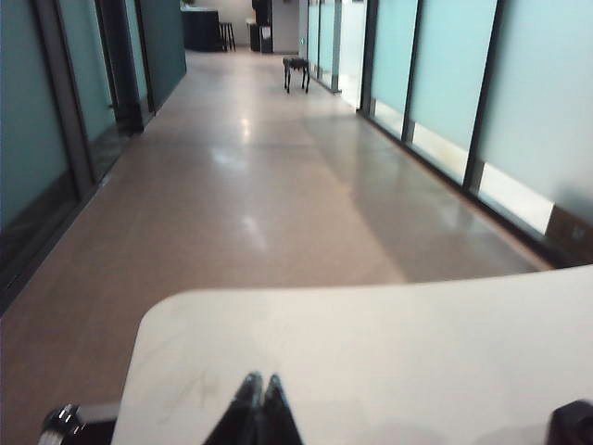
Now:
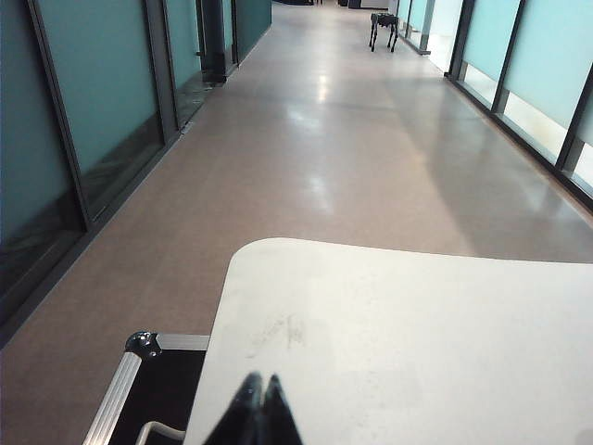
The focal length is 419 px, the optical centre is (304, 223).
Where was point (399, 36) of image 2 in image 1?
[312, 78]
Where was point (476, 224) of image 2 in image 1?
[401, 247]
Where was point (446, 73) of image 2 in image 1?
[357, 109]
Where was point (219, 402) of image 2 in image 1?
out of view
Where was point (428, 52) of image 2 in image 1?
[339, 91]
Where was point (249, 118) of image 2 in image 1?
[171, 165]
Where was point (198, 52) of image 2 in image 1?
[111, 105]
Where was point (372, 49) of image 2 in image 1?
[287, 91]
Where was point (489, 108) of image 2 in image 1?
[399, 138]
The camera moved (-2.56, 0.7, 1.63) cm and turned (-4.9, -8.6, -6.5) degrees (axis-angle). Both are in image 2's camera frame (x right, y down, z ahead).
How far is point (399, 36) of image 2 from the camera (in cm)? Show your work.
In image 1: (312, 78)
Lens distortion: small
Without the rotation = (312, 78) rotated by (4.9, 8.6, 6.5) degrees = (396, 39)
Shift in x = 396 - 399 = -3 px, too small to triangulate
Estimated depth: about 570.4 cm
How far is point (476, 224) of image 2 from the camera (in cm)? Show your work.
In image 1: (401, 247)
Lens distortion: small
Without the rotation = (401, 247) rotated by (4.9, 8.6, 6.5) degrees = (468, 226)
Shift in x = 468 - 476 = -8 px, too small to triangulate
Estimated depth: about 182.6 cm
